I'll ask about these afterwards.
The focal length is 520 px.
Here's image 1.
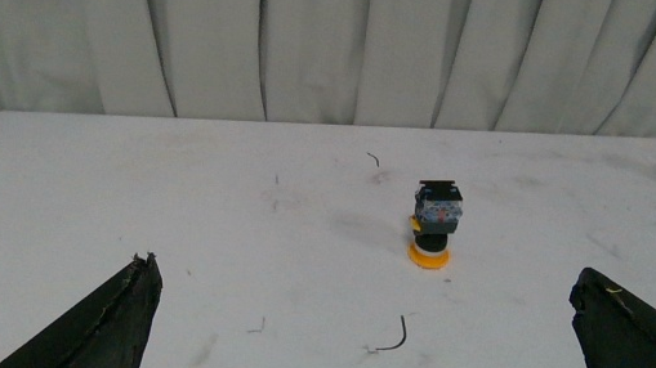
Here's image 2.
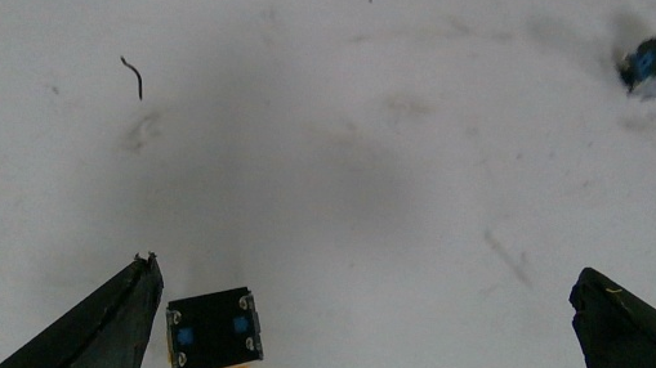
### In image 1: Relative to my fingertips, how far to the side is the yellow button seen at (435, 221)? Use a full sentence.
The sideways correction needed to align the end effector with the yellow button seen at (435, 221) is 98 millimetres to the right.

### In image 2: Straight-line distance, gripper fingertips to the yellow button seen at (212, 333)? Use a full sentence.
The gap between the jaw tips and the yellow button seen at (212, 333) is about 124 millimetres.

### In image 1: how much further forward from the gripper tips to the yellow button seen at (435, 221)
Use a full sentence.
Along the gripper's pointing direction, the yellow button seen at (435, 221) lies ahead of the fingertips by 280 millimetres.

